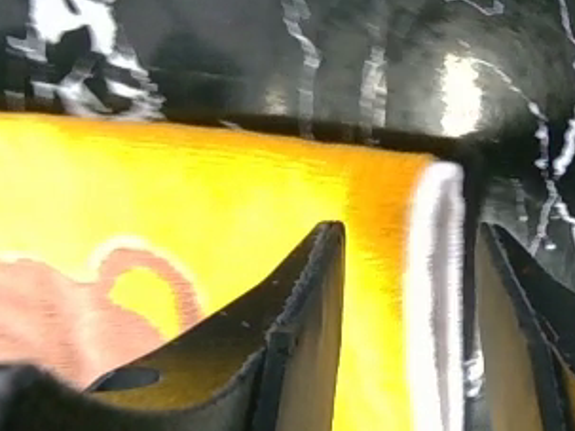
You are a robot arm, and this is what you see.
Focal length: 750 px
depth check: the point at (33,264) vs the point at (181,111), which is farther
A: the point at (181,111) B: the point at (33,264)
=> B
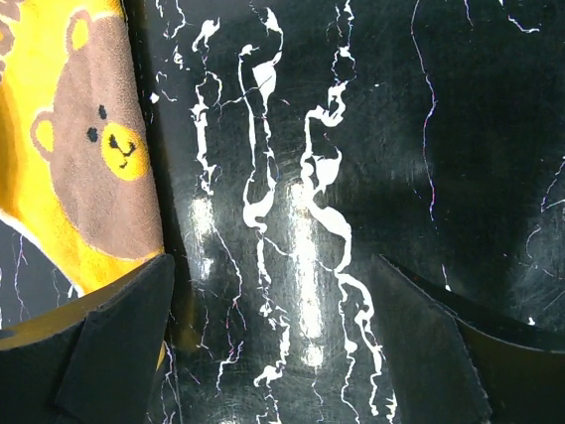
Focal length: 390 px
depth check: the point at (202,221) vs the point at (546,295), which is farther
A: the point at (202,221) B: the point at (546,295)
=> A
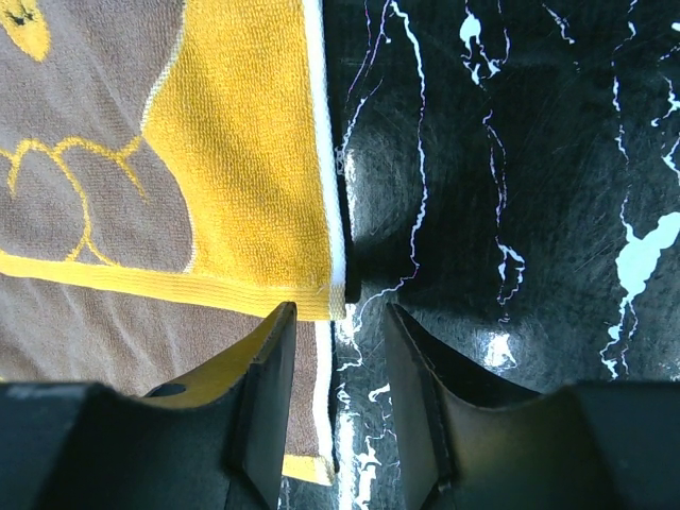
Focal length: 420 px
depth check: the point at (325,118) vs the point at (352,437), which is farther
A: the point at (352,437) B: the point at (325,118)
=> A
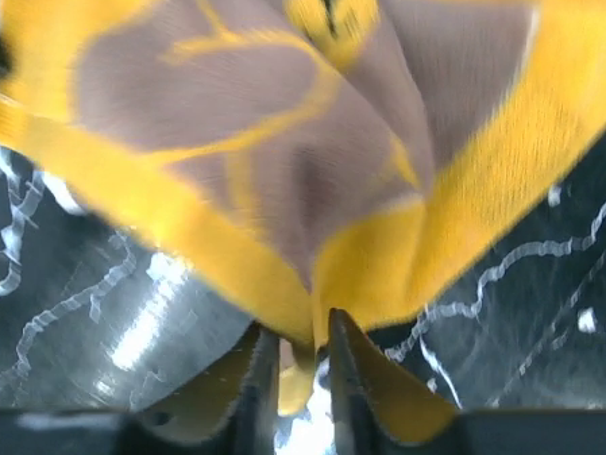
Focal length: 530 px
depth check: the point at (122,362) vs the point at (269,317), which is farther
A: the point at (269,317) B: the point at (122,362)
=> B
